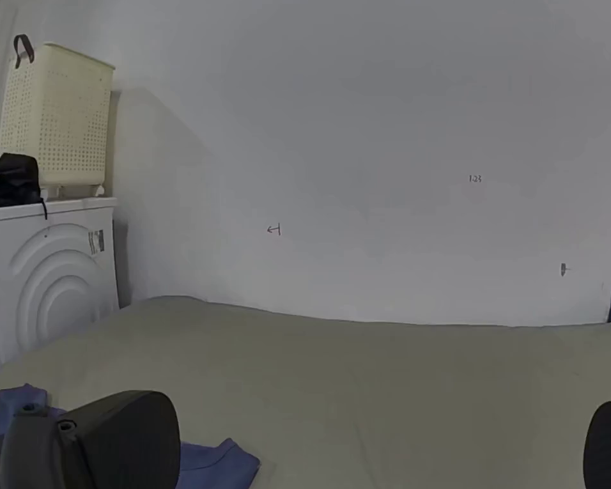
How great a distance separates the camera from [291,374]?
0.755 m

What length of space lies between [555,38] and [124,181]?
1663 millimetres

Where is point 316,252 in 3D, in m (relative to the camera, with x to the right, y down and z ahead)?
(0.033, 0.025, 1.173)

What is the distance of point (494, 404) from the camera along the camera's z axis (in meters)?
0.581

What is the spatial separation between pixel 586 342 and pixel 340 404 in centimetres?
73.5

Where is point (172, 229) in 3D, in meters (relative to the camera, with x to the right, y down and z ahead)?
(-0.494, -0.050, 1.296)

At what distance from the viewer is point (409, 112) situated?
3.430ft

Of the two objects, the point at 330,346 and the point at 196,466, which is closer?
the point at 196,466

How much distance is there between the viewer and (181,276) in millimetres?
1310

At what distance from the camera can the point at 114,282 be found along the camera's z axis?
1.241m

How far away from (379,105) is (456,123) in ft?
0.820

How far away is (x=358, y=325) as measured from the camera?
1.061m

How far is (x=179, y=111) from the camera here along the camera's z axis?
123.2cm

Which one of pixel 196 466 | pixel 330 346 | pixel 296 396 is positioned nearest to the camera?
pixel 196 466

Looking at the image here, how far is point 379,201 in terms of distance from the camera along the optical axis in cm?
110.5

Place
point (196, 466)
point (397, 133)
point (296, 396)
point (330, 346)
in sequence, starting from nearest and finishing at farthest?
point (196, 466) → point (296, 396) → point (330, 346) → point (397, 133)

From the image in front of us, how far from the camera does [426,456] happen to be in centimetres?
46.8

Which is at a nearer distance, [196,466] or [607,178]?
[196,466]

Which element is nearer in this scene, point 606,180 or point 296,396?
point 296,396

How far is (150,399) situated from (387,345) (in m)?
0.881

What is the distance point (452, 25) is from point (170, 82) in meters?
1.016

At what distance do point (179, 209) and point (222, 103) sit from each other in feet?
1.318

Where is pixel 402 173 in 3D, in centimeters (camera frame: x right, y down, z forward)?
(29.5, -22.1, 107.6)
